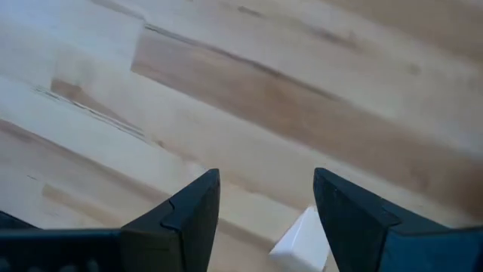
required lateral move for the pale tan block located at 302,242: Right
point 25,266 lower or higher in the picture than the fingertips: Lower
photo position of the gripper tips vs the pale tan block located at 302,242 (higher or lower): Higher
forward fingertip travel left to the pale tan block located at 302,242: 64 mm
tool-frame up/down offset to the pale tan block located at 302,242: Down: 98 mm
